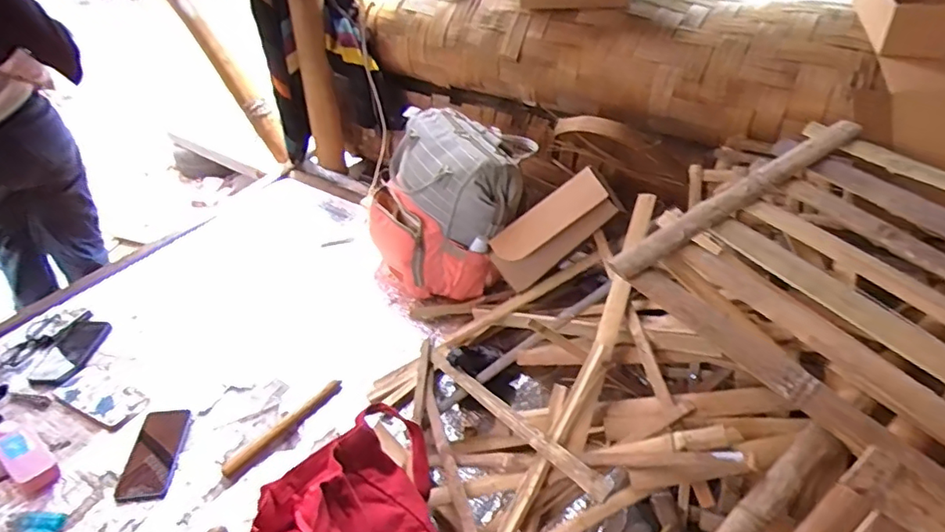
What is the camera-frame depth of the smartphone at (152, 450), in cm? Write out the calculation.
Edges: (170, 410), (137, 501)
Physical size parallel to the image plane: about 15.7 cm
Apparent size = sqrt((170 - 137)^2 + (501 - 410)^2) = 97 px
Focal length: about 560 px
Distance from the camera = focal length * physical size / apparent size = 560 * 15.7 / 97 = 90.6 cm
